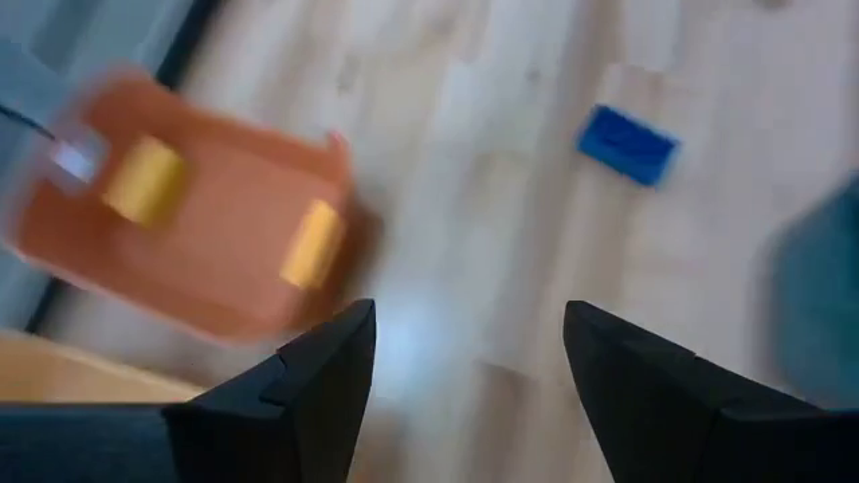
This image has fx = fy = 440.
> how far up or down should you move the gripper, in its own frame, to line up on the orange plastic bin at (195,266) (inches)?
2.9 inches down
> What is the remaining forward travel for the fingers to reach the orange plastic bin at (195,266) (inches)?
8.4 inches
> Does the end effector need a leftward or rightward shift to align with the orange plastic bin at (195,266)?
left
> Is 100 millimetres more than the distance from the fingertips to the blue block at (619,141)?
no
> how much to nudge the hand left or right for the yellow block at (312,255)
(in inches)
3.7 inches to the left
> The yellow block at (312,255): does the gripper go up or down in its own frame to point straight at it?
down
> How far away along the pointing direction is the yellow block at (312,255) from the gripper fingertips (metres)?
0.182 metres
